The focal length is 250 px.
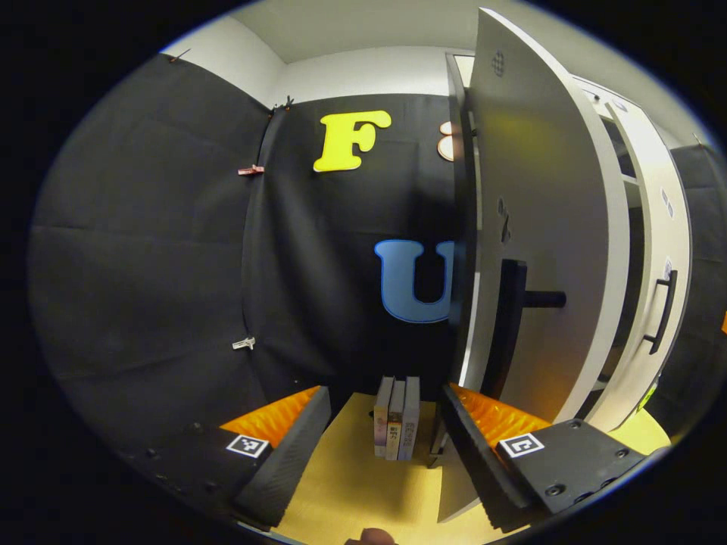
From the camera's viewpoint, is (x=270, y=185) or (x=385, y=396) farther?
(x=270, y=185)

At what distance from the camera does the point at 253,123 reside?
716 millimetres

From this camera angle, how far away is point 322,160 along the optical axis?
0.800 m

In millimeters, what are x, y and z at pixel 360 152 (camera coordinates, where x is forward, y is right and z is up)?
(782, -22, 495)

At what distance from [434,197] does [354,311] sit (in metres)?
0.527

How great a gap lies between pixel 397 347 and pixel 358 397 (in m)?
0.257

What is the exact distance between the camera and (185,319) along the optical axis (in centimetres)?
55.0

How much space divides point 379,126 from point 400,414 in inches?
39.59

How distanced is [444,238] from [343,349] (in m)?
0.579

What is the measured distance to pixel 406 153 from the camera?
754mm

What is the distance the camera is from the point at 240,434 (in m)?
0.073

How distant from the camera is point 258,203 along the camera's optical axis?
2.629 ft

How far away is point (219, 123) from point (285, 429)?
0.947 m

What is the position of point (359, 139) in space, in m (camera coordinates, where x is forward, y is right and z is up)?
(0.777, -0.028, 0.560)

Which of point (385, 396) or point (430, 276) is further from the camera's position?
point (430, 276)

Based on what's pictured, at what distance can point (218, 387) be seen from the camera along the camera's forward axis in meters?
0.621

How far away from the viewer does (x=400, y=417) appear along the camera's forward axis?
37.8 cm

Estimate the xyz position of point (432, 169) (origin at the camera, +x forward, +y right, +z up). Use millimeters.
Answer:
(742, 231, 404)

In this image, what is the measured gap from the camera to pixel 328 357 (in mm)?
878

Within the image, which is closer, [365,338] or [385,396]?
[385,396]

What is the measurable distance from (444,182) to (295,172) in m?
0.541

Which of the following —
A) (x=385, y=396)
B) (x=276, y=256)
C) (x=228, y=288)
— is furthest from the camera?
(x=276, y=256)

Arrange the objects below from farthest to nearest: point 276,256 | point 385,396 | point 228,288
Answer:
point 276,256, point 228,288, point 385,396
